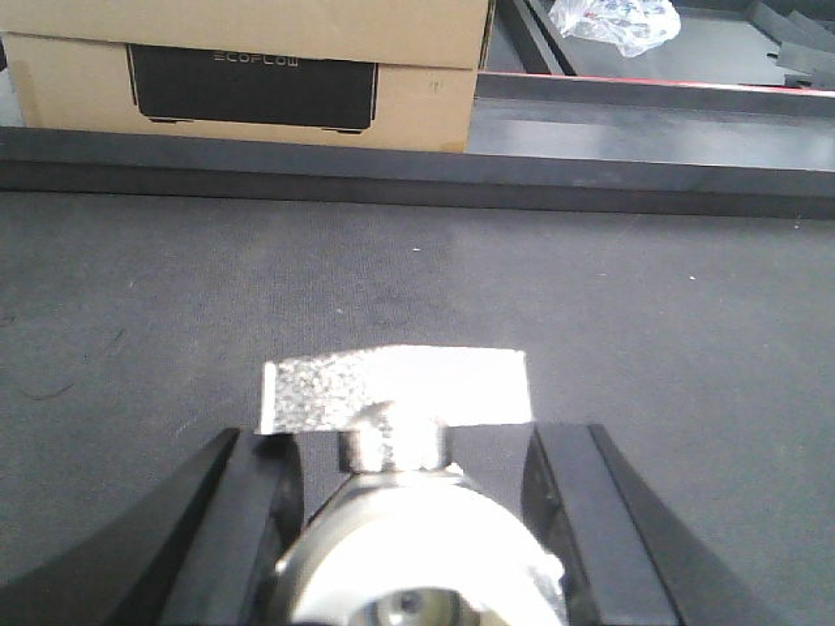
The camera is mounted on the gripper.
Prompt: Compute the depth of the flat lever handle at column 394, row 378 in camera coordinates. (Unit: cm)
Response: 11 cm

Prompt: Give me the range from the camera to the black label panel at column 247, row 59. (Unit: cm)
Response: 66 cm

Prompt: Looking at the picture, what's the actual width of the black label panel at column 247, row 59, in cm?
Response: 7 cm

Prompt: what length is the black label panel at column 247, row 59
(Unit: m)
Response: 0.25 m

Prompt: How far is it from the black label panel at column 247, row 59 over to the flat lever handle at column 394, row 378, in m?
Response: 0.62 m

